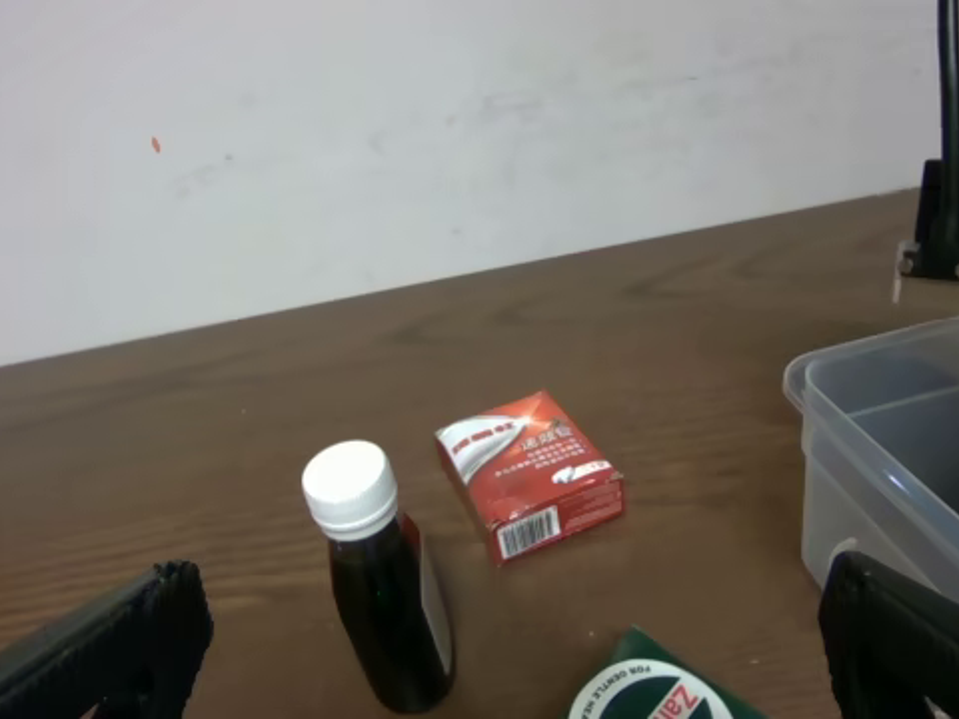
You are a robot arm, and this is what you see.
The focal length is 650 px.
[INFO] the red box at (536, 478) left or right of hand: right
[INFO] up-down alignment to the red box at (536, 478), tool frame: 5 inches down
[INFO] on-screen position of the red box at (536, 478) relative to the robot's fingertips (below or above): above
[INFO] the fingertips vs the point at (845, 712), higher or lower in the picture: higher
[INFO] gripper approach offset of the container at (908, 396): 6 inches
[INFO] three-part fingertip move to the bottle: 1 inch left; 4 inches down; 4 inches forward
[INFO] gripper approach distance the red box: 7 inches
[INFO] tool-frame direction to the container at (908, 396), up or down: down
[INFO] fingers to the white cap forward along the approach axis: 4 inches
